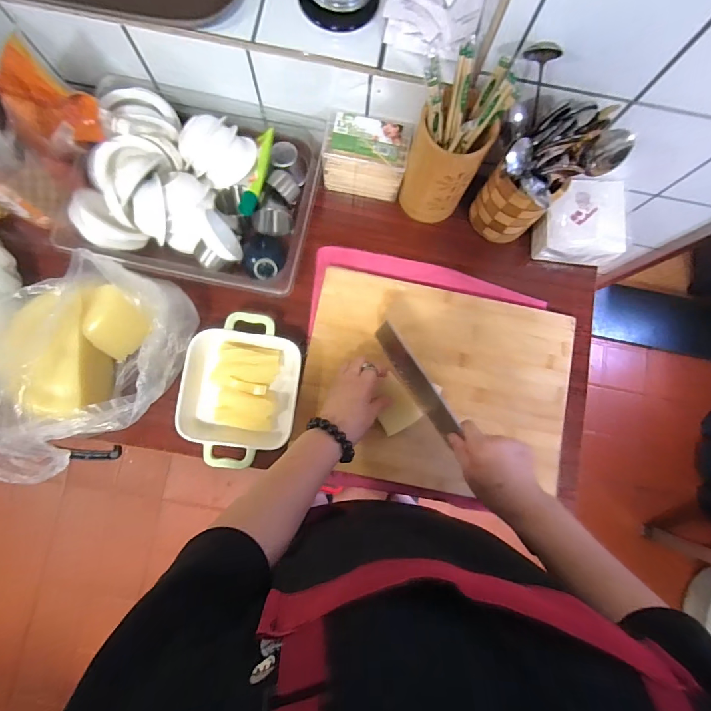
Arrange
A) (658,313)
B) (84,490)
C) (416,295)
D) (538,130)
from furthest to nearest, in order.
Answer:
(658,313) → (84,490) → (416,295) → (538,130)

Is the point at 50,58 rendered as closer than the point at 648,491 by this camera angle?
Yes

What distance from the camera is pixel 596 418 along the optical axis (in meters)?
1.27

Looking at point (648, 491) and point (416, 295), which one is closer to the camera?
point (416, 295)

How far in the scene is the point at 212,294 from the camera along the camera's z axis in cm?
55.4

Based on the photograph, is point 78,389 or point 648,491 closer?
point 78,389

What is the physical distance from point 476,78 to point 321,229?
26.9 cm

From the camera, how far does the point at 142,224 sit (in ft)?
1.71

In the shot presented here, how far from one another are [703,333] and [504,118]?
1.67 m

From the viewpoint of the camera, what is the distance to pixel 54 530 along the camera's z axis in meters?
1.09

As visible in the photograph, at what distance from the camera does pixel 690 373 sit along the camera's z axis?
4.289 feet

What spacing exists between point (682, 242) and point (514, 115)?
0.45 meters

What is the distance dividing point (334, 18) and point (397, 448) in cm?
53.2

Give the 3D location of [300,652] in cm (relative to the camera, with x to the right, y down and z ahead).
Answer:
(-2.7, 14.5, 19.3)

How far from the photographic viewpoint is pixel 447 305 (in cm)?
56.6

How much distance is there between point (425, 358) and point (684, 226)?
1.643 ft

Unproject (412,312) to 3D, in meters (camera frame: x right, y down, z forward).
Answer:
(0.082, -0.062, 0.570)

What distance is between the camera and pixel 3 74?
442 mm

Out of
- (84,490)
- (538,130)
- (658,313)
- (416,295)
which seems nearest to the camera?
(538,130)

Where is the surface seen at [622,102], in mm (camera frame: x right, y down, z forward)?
(298, -282, 443)

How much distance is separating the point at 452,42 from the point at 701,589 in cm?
140.2

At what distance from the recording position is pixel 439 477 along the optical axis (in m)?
0.53

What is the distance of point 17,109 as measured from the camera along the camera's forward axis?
47.5cm
